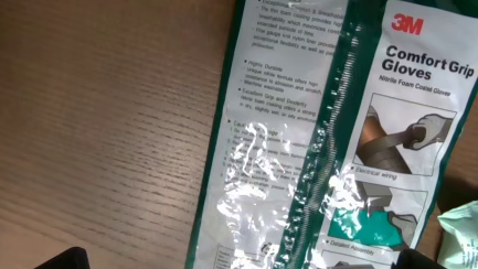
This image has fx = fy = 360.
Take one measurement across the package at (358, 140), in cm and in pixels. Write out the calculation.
True span: about 12.8 cm
Opposite edges: (216, 113), (446, 157)
Span in pixels = sqrt((446 - 216)^2 + (157 - 113)^2) = 234 px
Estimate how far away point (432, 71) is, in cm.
18.2
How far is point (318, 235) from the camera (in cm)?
20.7
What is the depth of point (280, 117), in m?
0.19
